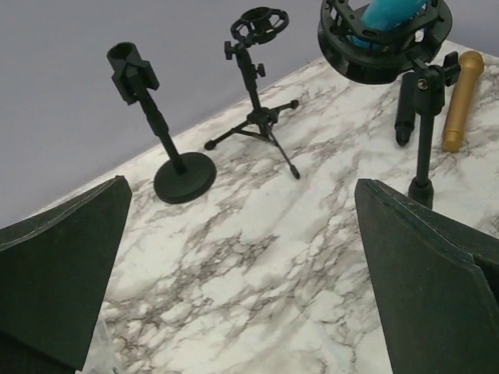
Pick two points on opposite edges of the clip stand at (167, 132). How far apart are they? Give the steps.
True size ≈ 25.6 cm
Opposite edges: (133, 44), (193, 199)
Size in the image = √((193 − 133)² + (199 − 44)²) = 166 px
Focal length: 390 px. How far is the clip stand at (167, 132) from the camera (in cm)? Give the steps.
Distance from the camera = focal length × true size / size in the image = 390 × 25.6 / 166 = 60.1 cm
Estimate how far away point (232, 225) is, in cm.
58.2
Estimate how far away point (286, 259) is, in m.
0.521
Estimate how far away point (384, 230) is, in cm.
11.5
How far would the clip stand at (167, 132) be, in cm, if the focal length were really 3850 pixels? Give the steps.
Distance from the camera = focal length × true size / size in the image = 3850 × 25.6 / 166 = 593.7 cm
